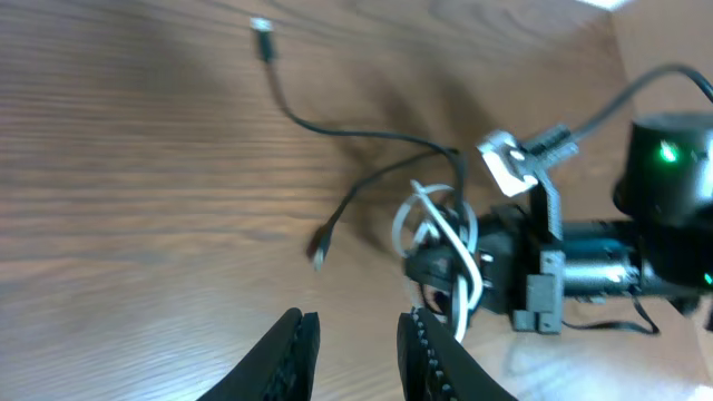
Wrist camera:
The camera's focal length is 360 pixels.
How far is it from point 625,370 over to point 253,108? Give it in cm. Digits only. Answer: 67.9
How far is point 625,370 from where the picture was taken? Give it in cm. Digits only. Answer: 57.5
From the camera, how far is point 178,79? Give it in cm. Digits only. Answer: 30.0
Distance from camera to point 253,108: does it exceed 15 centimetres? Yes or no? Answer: Yes.
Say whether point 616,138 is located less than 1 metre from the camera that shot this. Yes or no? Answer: Yes.
